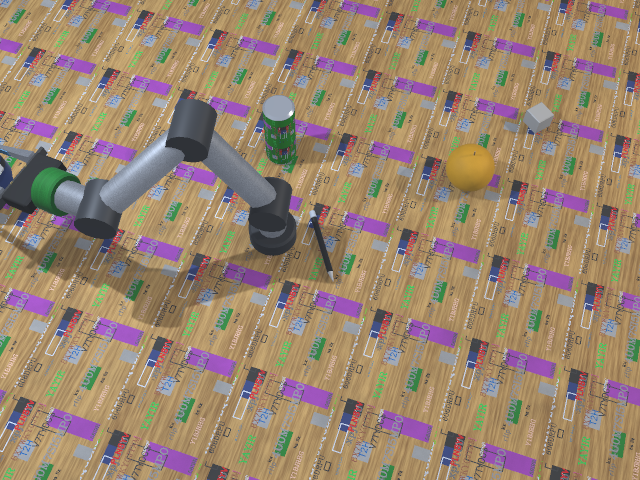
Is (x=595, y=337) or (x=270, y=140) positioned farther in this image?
(x=270, y=140)

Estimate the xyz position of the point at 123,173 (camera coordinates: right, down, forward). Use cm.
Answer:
(-27.3, -9.2, 112.2)

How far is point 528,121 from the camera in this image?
1.455m

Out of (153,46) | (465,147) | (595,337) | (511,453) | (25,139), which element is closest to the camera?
(511,453)

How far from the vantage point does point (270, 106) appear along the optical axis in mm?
1316

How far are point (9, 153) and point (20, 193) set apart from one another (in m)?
0.106

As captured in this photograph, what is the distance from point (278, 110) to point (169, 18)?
0.422 m

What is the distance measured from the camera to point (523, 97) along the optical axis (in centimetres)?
149.8

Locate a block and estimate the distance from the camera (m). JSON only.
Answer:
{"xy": [538, 117], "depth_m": 1.433}

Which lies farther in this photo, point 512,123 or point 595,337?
point 512,123

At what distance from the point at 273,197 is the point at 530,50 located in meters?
0.648

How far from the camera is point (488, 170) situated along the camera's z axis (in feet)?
4.412

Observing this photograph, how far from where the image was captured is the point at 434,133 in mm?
1457

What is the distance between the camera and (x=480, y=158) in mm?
1342

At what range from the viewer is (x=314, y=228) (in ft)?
4.434

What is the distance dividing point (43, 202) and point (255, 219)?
0.311 meters

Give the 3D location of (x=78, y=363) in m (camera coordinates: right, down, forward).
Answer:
(-0.372, 0.190, 1.242)

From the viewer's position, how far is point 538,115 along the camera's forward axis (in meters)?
1.435

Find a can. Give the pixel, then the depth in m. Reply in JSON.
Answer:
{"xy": [279, 129], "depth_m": 1.328}
